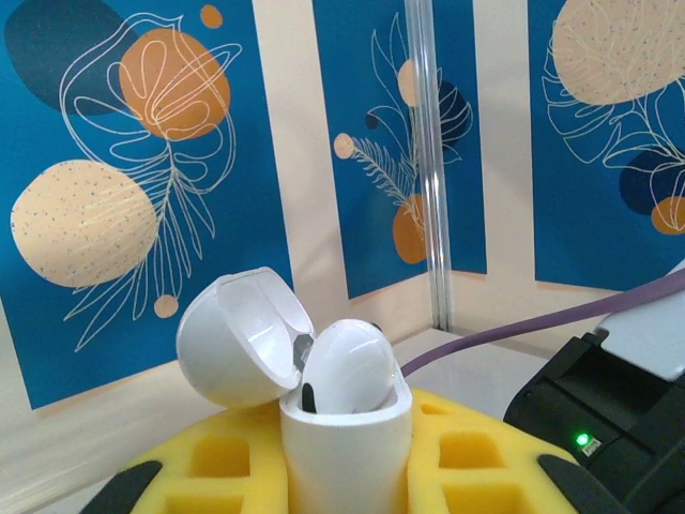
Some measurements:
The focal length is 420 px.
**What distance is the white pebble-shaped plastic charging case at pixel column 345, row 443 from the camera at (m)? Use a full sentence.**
The range from the camera to the white pebble-shaped plastic charging case at pixel column 345, row 443 is 0.057 m.

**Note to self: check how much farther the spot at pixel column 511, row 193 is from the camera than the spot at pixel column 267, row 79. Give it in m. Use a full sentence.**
In this image, the spot at pixel column 511, row 193 is behind the spot at pixel column 267, row 79 by roughly 0.133 m.

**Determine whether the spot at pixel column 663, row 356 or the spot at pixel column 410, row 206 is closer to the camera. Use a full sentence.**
Of the spot at pixel column 663, row 356 and the spot at pixel column 410, row 206, the one in front from the camera's view is the spot at pixel column 663, row 356.

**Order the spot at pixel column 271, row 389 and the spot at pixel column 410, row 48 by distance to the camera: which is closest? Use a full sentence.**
In the comparison between the spot at pixel column 271, row 389 and the spot at pixel column 410, row 48, the closer to the camera is the spot at pixel column 271, row 389.

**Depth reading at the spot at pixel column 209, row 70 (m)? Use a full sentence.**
The spot at pixel column 209, row 70 sits 0.659 m from the camera.

